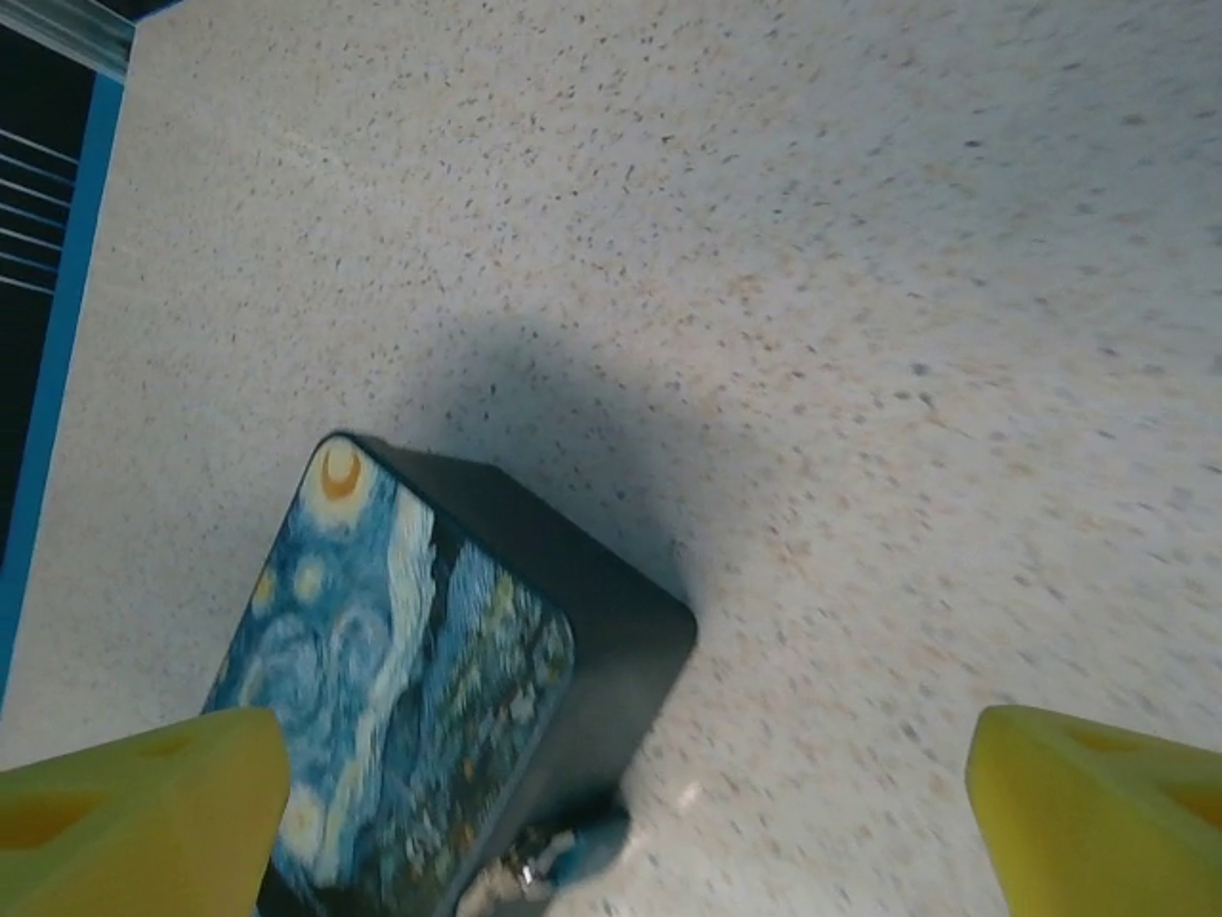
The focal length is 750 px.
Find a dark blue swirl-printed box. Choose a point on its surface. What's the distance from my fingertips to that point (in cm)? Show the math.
Where the fingertips would meet: pixel (624, 744), depth ~ 9.3 cm
Dark blue swirl-printed box: pixel (464, 667), depth ~ 20.7 cm
Forward = object depth - fingertip depth = 20.7 - 9.3 = 11.4 cm
Right of the fingertips ~ -4.3 cm
Down from the fingertips ~ 2.1 cm
Distance = sqrt(forward**2 + right**2 + down**2) = sqrt(11.4**2 + (-4.3)**2 + 2.1**2) = 12.4 cm
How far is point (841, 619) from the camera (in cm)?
22.7
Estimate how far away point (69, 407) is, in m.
0.545
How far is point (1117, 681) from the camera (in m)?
0.187
